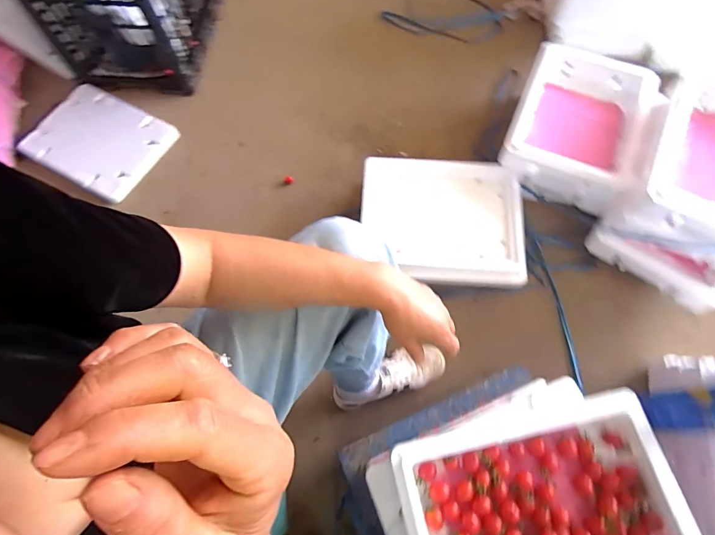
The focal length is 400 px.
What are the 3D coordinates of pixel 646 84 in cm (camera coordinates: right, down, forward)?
(66.9, -42.4, 92.7)

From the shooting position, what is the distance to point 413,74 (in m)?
1.207

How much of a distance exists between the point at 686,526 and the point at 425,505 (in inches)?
12.31

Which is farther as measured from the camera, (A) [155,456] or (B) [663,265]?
(B) [663,265]

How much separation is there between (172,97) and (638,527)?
1.413 m

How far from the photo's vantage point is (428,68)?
120.8 cm

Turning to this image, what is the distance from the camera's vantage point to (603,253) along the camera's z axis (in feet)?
2.898

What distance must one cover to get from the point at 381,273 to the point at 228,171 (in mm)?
770

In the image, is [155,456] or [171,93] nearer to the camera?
[155,456]

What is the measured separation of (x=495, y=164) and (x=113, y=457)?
3.083 ft

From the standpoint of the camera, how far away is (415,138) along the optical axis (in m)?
1.085

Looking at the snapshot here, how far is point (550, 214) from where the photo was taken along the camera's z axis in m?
0.990

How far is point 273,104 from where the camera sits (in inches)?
44.38

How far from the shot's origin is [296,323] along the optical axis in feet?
1.586

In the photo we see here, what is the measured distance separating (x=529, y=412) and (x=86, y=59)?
1375 mm

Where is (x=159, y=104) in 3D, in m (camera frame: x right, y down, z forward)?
(-0.581, -0.479, 1.171)

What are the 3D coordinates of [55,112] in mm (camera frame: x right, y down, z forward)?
(-863, -443, 1139)

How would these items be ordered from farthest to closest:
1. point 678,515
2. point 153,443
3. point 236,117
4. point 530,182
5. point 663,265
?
point 236,117, point 530,182, point 663,265, point 678,515, point 153,443

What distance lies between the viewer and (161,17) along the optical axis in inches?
39.94

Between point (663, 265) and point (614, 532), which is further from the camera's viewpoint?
point (663, 265)

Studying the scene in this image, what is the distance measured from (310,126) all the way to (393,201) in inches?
14.18

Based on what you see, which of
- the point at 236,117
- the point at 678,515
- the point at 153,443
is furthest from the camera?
the point at 236,117

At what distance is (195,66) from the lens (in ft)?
3.859
